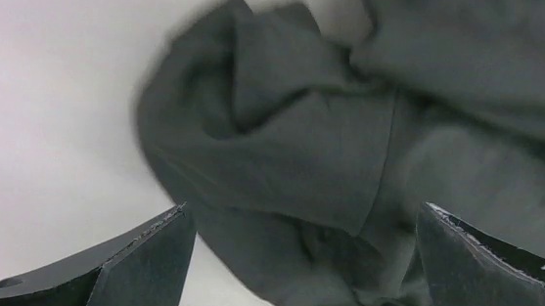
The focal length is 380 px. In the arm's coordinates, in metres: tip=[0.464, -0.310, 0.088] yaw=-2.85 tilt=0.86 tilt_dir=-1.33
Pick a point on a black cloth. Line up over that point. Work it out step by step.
Black cloth: pixel (303, 145)
Spot straight below the gripper: (302, 208)
Gap right in the image ≈ 0.001 m
Gap up in the image ≈ 0.027 m
Image right, in the arm's axes = (cos(yaw), sin(yaw)) = (cos(-2.85), sin(-2.85)) = (-0.958, -0.287)
Image up, in the arm's axes = (-sin(yaw), cos(yaw)) = (0.287, -0.958)
Move = gap right · image right + gap up · image up = 0.001 · (-0.958, -0.287) + 0.027 · (0.287, -0.958) = (0.007, -0.026) m
Goal = tip + move = (0.464, -0.310) + (0.007, -0.026) = (0.471, -0.336) m
Distance to move = √(0.007² + (-0.026)²) = 0.027 m
Lined up to begin with (within 0.02 m)? 0.027 ≥ 0.02, so no
